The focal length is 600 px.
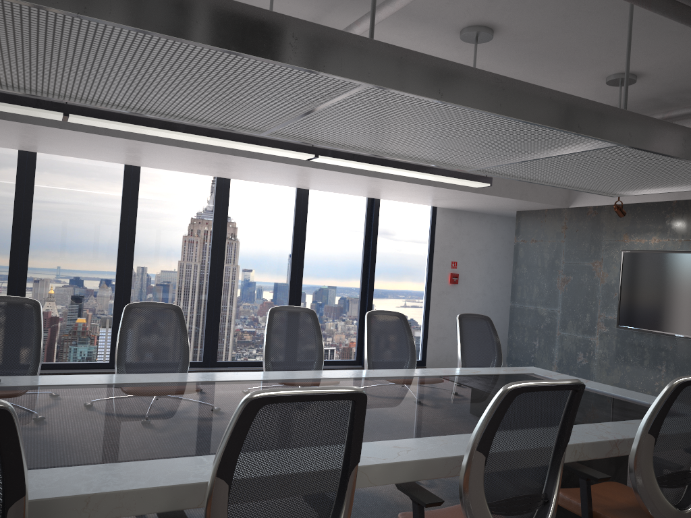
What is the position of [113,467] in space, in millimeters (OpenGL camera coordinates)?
(-813, -730, -2093)

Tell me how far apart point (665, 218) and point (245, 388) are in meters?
5.60

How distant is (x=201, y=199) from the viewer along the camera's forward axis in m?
7.81

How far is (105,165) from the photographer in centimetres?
726

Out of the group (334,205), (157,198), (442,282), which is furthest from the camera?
(442,282)

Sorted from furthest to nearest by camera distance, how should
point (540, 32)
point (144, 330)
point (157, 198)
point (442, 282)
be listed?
point (442, 282) > point (157, 198) > point (540, 32) > point (144, 330)

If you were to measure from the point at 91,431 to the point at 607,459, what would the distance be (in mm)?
3154

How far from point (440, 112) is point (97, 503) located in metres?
2.25

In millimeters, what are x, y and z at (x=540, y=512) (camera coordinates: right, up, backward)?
(755, -982, -2314)

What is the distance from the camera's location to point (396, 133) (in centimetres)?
353

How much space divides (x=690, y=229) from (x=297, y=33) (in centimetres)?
589

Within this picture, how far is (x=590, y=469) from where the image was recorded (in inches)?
111

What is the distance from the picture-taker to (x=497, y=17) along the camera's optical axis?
4242mm

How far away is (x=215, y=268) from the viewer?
790 cm

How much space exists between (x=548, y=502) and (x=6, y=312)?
3.31 metres

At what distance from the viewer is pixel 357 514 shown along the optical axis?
12.1ft

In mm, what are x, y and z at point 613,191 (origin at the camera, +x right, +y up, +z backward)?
(2282, 573, -5105)

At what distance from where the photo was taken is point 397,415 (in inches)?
124

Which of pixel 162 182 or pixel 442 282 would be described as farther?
pixel 442 282

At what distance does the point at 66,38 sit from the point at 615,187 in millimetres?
4149

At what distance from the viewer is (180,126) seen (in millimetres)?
4706

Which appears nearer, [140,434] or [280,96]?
[140,434]

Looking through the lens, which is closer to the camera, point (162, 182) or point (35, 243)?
point (35, 243)
